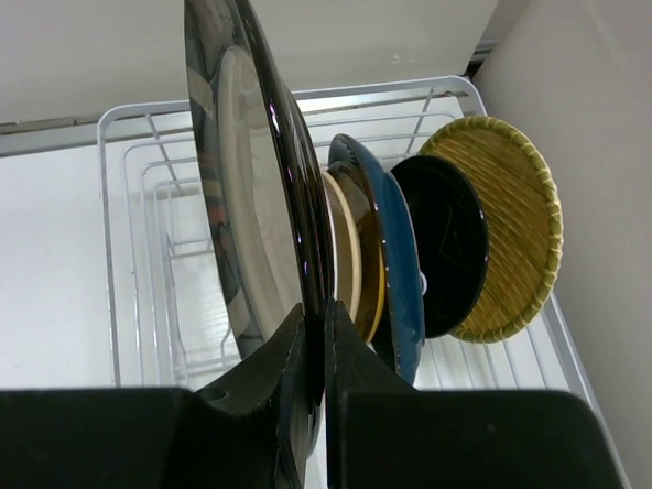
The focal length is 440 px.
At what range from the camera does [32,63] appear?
1.273 feet

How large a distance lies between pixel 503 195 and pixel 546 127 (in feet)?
0.65

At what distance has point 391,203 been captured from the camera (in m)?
0.28

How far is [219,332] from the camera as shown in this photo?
392 millimetres

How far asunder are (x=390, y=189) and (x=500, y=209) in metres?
0.09

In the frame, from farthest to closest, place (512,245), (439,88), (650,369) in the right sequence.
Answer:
(439,88), (650,369), (512,245)

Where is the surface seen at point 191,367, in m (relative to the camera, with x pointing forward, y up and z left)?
(0.377, -0.107, 0.117)

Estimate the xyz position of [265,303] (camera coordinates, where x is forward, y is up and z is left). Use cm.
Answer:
(21.9, -3.0, 3.0)

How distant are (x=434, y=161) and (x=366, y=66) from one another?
0.699 feet

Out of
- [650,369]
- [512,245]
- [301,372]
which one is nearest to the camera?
[301,372]

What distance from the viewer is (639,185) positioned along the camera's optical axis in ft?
1.18

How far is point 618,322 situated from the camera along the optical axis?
0.40m

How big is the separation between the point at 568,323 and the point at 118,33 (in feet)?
1.68

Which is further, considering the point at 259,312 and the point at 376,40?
the point at 376,40

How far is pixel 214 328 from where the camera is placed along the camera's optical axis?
1.288 feet

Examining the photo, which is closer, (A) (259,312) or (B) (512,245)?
(A) (259,312)

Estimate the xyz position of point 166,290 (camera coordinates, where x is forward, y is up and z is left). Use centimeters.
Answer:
(40.0, -4.2, 14.5)

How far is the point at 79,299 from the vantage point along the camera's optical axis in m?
0.39

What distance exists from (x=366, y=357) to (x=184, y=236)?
0.36 meters

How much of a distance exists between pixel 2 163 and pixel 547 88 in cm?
54.6

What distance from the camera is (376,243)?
0.27 metres

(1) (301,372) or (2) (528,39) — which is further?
(2) (528,39)

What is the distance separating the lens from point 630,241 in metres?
0.38
